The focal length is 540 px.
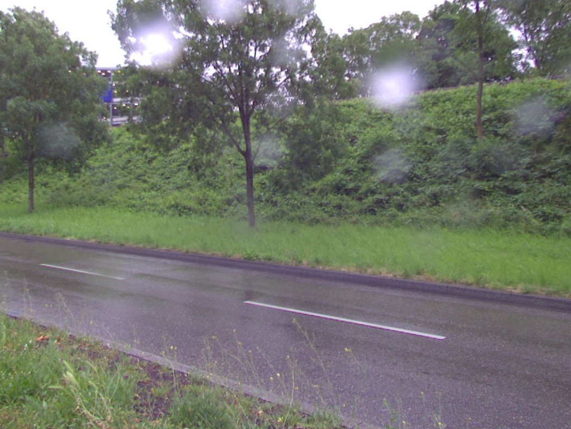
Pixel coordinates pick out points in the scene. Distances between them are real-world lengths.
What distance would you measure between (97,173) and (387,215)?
73.1 feet

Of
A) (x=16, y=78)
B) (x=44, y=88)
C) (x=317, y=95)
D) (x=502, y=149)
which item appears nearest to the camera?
(x=317, y=95)

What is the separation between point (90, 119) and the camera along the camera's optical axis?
2447 cm

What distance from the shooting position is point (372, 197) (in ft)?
66.3

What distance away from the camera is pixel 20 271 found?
35.1 feet

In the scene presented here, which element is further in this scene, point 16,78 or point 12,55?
point 12,55

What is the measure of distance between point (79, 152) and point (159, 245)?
1202 cm

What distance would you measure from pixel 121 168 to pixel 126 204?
8.21 meters

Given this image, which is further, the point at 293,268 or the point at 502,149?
the point at 502,149

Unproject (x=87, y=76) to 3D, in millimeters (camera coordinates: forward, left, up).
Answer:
(25696, 9754, 6588)

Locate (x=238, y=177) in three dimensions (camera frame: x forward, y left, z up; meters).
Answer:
(25.81, 2.27, 1.69)

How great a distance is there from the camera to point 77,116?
2886 centimetres

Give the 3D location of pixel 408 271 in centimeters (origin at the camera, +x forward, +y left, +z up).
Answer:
(1003, -219, -98)

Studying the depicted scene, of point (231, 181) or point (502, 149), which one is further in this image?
point (231, 181)

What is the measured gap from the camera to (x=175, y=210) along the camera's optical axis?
2357 cm

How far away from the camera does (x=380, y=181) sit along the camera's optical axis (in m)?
20.9

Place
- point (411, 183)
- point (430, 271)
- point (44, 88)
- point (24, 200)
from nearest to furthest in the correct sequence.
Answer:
point (430, 271)
point (411, 183)
point (44, 88)
point (24, 200)

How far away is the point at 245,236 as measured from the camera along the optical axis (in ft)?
49.5

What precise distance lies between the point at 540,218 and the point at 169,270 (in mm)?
10204

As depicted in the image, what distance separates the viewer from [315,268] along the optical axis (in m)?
11.1

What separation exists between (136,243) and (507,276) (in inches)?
375

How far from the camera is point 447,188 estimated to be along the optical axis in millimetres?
18330

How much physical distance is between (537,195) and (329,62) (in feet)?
23.7
